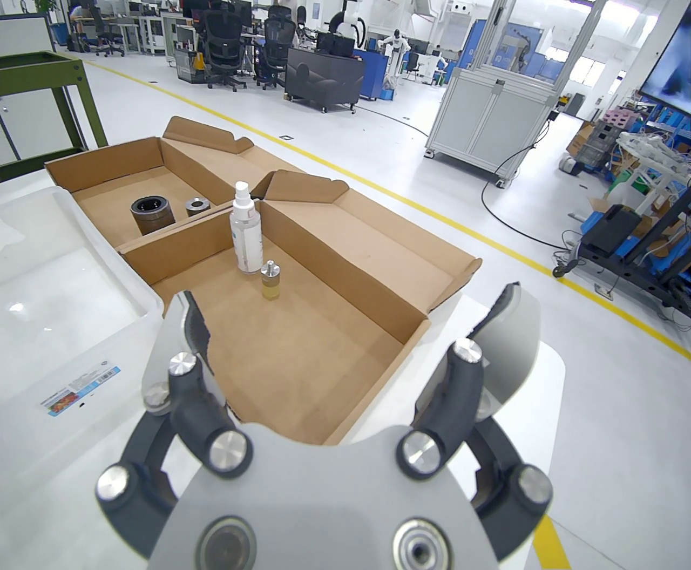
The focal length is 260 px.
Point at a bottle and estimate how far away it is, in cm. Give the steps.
Position in the image: (245, 238)
Opposite edges: (230, 228), (261, 226)
Size in the image = sqrt((261 - 230)**2 + (228 - 226)**2) = 31 px
True size ~ 4.2 cm
Distance = focal length * true size / size in the image = 260 * 4.2 / 31 = 35.2 cm
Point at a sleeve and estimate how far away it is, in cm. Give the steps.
Position in the image: (153, 215)
Opposite edges: (135, 220), (170, 205)
Size in the image = sqrt((170 - 135)**2 + (220 - 205)**2) = 38 px
True size ~ 5.2 cm
Distance = focal length * true size / size in the image = 260 * 5.2 / 38 = 35.6 cm
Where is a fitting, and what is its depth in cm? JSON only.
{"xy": [270, 280], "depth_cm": 35.6}
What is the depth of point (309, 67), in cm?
317.4
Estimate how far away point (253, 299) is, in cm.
37.6
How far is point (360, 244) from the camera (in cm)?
43.7
